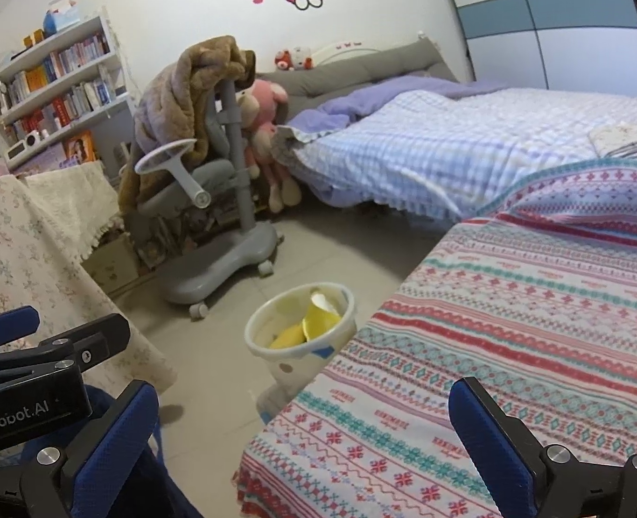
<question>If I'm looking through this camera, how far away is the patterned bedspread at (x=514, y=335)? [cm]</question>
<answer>I'd estimate 30.1 centimetres.</answer>
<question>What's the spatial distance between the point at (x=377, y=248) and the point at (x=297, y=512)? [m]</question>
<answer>It's about 1.113 metres.</answer>
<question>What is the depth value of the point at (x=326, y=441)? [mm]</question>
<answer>265 millimetres or so.</answer>
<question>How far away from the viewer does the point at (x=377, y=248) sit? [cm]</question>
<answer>It's 125.0 centimetres away.</answer>
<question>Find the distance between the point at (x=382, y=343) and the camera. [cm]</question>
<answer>36.9 centimetres.</answer>
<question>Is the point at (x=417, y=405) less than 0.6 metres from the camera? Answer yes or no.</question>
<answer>Yes.</answer>
